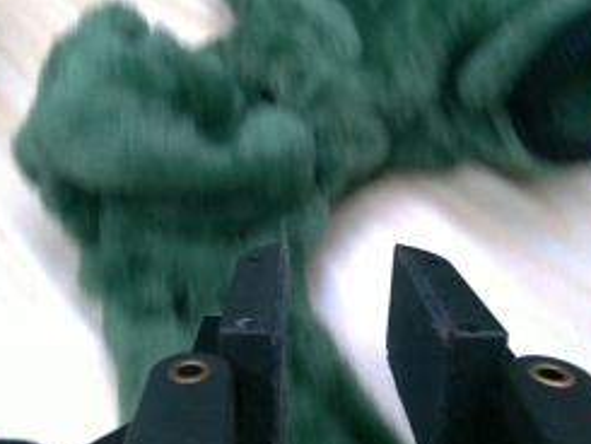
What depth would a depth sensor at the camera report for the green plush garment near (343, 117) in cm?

about 15.7 centimeters

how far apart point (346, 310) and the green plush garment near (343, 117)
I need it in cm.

about 5.7 centimeters

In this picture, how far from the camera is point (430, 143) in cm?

about 16.9 centimeters

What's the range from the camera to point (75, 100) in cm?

about 13.8 centimeters

